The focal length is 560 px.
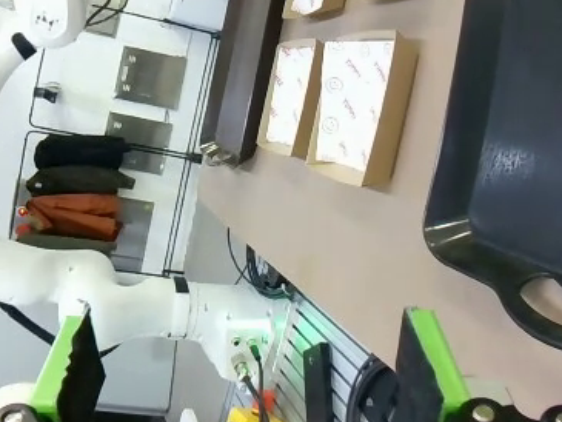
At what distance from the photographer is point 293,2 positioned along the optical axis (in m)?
0.75

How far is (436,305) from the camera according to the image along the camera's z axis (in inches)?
16.62

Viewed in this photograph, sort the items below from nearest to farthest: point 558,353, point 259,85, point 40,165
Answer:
point 558,353, point 259,85, point 40,165

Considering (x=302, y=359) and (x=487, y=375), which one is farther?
(x=302, y=359)

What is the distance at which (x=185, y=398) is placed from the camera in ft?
13.19

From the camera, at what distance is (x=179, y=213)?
4.35 m

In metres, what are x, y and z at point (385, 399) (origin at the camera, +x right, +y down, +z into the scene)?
(0.138, 0.246, 0.692)

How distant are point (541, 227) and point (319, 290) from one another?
31.0cm

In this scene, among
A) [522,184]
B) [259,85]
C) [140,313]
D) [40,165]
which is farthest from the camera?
[40,165]

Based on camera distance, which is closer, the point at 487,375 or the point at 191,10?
the point at 487,375

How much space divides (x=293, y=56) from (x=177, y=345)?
4.13 metres

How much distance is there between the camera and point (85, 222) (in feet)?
12.66

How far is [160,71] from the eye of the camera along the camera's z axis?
4117mm

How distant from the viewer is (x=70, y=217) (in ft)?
12.50

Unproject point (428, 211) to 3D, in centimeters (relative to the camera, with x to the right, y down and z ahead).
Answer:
(10.9, 0.2, 40.0)

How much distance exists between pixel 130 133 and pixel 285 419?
11.598ft

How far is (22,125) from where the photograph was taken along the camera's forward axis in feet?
12.41

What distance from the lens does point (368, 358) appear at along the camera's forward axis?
2.431 ft

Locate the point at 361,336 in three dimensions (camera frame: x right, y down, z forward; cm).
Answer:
(7.6, 11.8, 51.4)

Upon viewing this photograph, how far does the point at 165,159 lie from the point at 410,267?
393.3 cm

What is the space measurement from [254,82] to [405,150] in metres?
0.41

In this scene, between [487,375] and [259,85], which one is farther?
[259,85]

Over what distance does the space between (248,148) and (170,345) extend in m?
3.96
